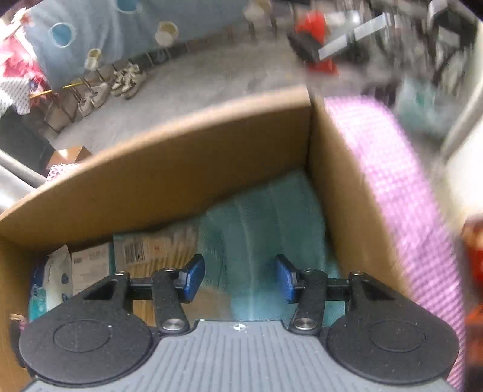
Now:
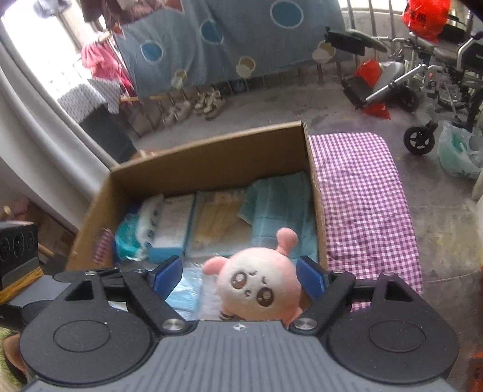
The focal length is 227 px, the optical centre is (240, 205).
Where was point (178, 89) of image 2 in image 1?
[93, 70]
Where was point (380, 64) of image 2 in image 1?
[325, 15]
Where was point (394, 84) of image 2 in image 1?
[354, 38]
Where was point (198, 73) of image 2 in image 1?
[114, 48]
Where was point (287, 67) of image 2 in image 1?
[215, 28]
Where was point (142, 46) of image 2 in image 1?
[51, 29]
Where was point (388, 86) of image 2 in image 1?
[346, 40]
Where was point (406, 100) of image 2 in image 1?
[355, 54]
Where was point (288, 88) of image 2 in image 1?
[216, 51]
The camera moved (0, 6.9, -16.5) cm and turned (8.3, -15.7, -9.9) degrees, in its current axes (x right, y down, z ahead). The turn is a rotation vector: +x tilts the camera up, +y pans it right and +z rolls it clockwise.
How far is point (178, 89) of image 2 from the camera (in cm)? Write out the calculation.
In image 1: (93, 70)
Lens distortion: too large to triangulate
Estimated depth: about 160.9 cm
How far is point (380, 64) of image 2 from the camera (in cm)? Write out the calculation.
In image 1: (325, 15)
Lens distortion: too large to triangulate
Estimated depth: about 88.0 cm
